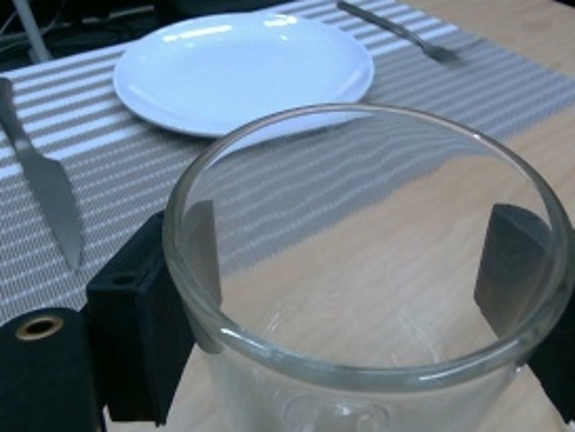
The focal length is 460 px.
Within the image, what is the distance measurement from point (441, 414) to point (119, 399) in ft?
0.17

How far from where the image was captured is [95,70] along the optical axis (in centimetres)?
39.6

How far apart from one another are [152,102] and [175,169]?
67 millimetres

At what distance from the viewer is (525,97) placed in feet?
1.18

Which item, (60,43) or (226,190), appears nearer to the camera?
(226,190)

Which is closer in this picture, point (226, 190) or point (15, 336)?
point (15, 336)

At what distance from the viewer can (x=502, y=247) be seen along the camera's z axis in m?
0.09

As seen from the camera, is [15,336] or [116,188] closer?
[15,336]

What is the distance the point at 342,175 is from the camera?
0.12m

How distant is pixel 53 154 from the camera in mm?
312

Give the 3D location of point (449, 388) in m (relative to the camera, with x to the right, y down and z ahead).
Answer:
(0.021, 0.023, 0.059)

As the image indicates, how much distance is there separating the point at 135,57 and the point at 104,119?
0.07m

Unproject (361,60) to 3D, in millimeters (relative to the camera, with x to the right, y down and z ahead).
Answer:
(60, -127, 369)

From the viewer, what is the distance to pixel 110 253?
24.8 cm

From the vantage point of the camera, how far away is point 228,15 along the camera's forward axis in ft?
1.42

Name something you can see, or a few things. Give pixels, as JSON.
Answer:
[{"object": "clear glass", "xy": [367, 315]}]

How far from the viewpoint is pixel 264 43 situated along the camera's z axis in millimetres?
412

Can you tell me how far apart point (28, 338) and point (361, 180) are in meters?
0.09
